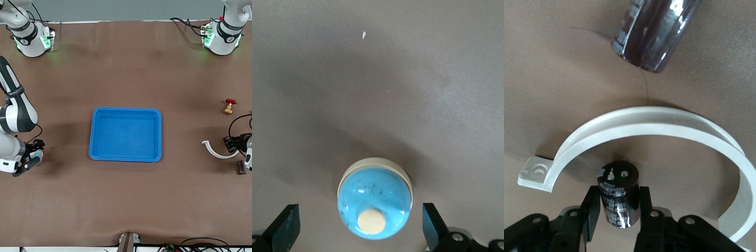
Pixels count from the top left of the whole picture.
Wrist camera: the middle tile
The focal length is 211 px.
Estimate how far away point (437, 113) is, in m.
0.166
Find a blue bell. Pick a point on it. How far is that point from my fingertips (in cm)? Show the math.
Where the fingertips would meet: pixel (360, 207), depth ≈ 16.4 cm
Blue bell: pixel (374, 206), depth ≈ 14.6 cm
Forward = object depth - fingertip depth = 14.6 - 16.4 = -1.8 cm
Right of the fingertips ≈ 1.0 cm
Down from the fingertips ≈ -0.7 cm
Straight-line distance = √(forward² + right² + down²) = √((-1.8)² + 1.0² + (-0.7)²) = 2.2 cm
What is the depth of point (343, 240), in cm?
20.2
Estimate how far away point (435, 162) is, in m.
0.176
